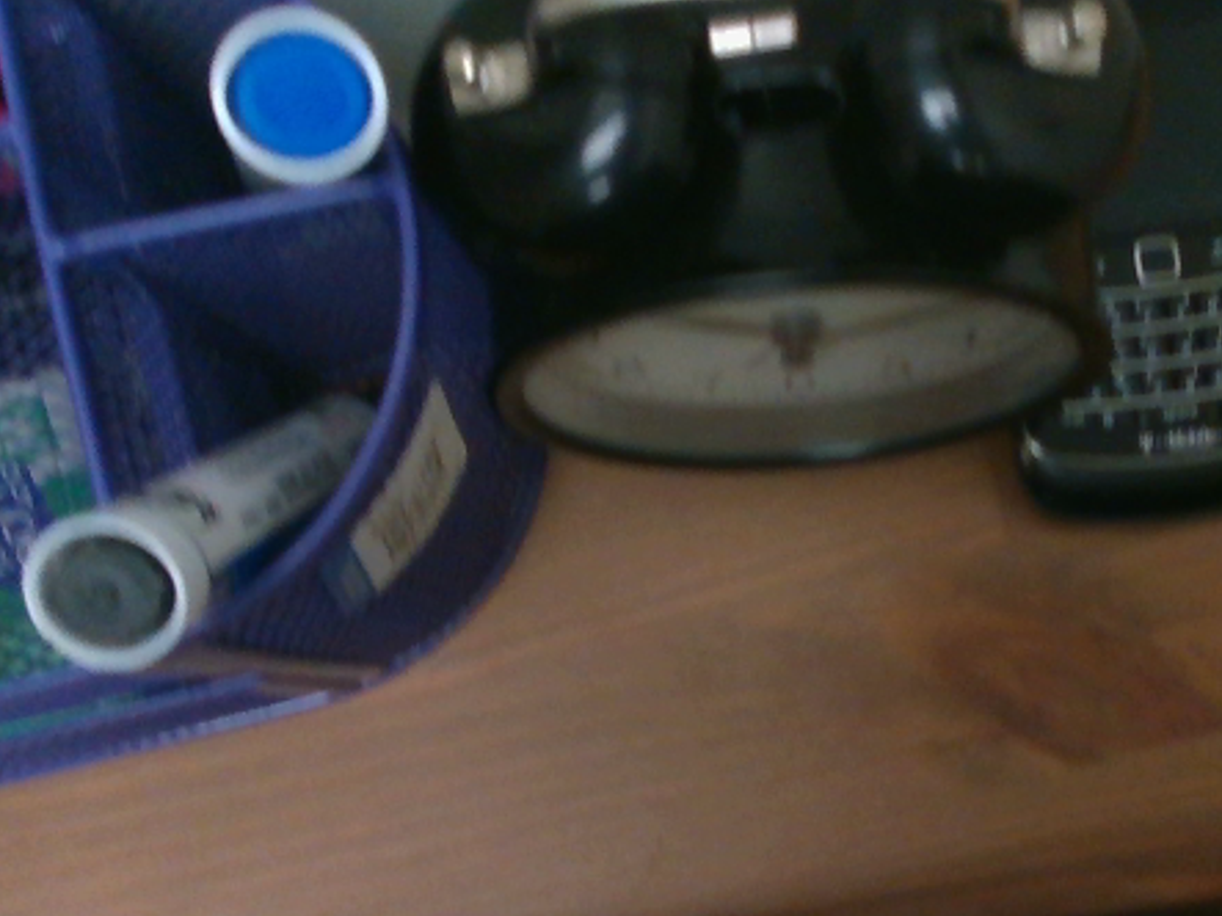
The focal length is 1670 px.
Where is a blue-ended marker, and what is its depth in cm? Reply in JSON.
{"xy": [296, 84], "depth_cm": 17.5}
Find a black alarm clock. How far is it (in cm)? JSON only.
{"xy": [768, 194], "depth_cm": 21.2}
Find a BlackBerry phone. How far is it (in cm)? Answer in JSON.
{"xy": [1209, 406], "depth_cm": 29.7}
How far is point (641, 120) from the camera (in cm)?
20.0
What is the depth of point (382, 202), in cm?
20.0
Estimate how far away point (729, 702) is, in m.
0.303
